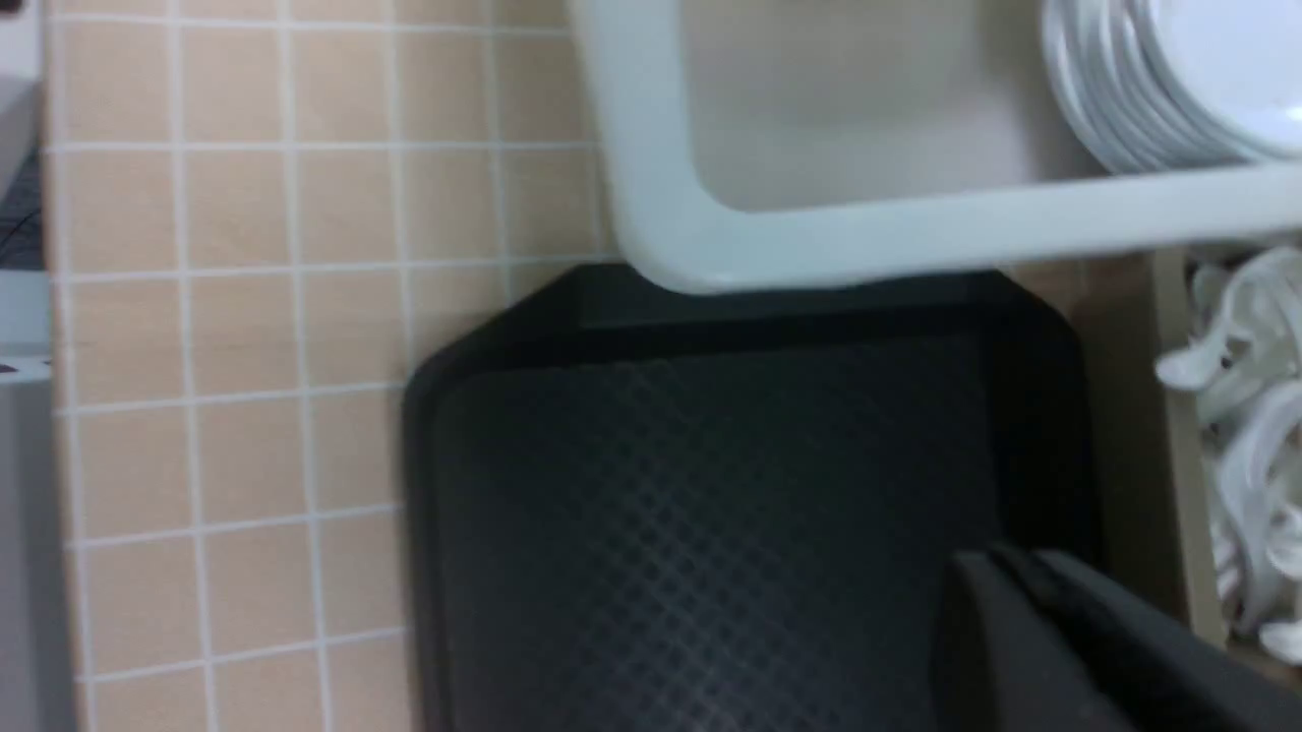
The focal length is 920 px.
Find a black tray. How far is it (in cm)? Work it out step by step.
Position in the image: (712, 469)
Opposite edges: (408, 498), (1093, 498)
Size in pixels = 1093 - 408 = 685 px
True size ≈ 30.2 cm
Depth = focal length * true size / size in pixels = 920 * 30.2 / 685 = 40.6 cm
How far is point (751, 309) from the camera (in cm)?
37.0
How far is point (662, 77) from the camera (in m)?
0.241
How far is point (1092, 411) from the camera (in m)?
0.414
